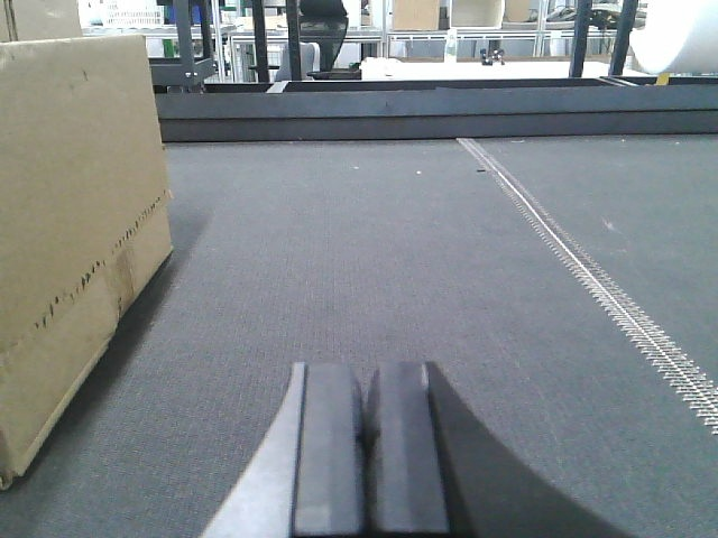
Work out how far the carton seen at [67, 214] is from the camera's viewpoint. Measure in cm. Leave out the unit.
33.0
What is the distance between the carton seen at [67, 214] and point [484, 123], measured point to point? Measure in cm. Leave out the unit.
75.5
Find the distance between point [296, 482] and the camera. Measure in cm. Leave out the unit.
7.7
